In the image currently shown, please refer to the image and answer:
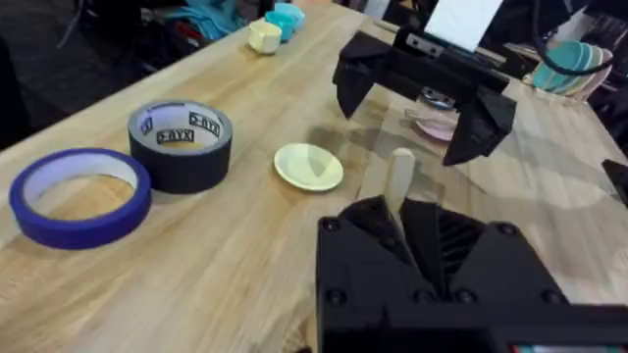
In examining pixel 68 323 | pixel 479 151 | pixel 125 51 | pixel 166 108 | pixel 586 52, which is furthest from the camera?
pixel 125 51

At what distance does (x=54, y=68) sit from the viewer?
1.935m

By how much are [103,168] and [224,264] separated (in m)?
0.146

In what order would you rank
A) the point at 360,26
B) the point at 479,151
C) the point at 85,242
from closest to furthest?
the point at 85,242 → the point at 479,151 → the point at 360,26

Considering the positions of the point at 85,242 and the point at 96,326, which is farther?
the point at 85,242

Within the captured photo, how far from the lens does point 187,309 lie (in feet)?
0.840

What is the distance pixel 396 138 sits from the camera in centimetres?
51.3

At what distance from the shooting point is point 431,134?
1.744 feet

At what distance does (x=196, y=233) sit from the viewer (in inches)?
12.08

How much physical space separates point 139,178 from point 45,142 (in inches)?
4.78

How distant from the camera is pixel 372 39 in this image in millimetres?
371

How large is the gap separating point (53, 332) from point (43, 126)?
5.677 ft

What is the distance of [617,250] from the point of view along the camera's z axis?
439 millimetres

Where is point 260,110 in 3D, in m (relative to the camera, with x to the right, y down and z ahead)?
(-0.068, -0.094, 0.481)

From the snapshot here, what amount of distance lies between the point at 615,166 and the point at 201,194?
2.255 ft

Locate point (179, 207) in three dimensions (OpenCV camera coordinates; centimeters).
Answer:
(-12.0, 2.5, 32.4)

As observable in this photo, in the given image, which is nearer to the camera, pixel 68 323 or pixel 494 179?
pixel 68 323

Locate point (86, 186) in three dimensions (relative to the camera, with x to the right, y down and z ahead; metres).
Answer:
(-0.199, 0.006, 0.316)

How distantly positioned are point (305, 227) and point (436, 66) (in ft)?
0.702

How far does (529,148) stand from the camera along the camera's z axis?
59.6cm

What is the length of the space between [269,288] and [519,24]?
0.378 m

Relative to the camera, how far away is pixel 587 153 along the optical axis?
25.19 inches

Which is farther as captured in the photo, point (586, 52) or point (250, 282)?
point (586, 52)
